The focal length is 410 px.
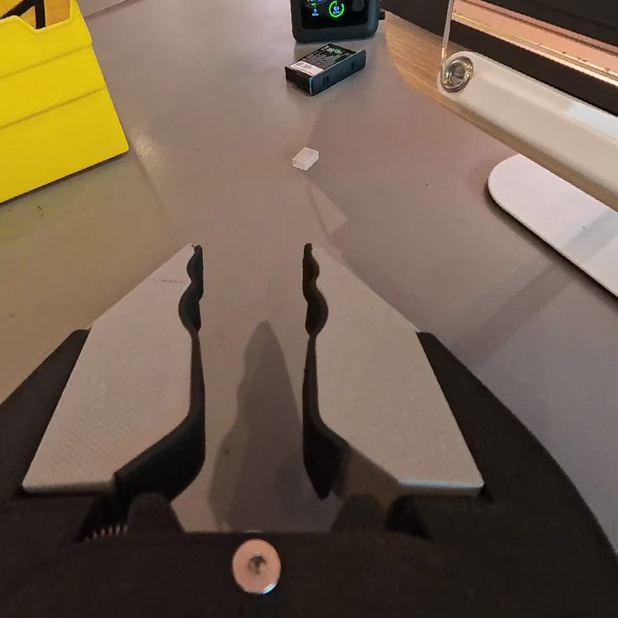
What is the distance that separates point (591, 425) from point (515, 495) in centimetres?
13.1

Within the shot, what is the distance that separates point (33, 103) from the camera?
0.223m

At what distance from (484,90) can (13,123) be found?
0.260m

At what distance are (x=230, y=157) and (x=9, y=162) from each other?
147mm

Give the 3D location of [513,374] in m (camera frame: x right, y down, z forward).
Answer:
(0.083, 0.026, 0.186)

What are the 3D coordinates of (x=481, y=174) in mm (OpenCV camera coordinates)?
(101, -82, 256)

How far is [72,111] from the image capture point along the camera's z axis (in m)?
0.239

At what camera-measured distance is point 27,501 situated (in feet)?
0.187

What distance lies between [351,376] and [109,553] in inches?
2.01

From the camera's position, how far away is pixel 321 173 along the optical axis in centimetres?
26.4

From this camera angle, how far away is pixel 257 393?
184mm

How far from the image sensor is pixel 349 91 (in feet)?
1.033

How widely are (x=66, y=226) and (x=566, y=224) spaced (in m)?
0.291

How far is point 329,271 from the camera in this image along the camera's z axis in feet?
0.389

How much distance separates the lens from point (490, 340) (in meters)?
0.195

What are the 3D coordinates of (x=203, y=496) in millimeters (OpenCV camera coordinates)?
(-43, 73, 161)

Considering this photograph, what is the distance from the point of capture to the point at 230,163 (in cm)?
27.5

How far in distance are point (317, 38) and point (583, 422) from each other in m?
0.354
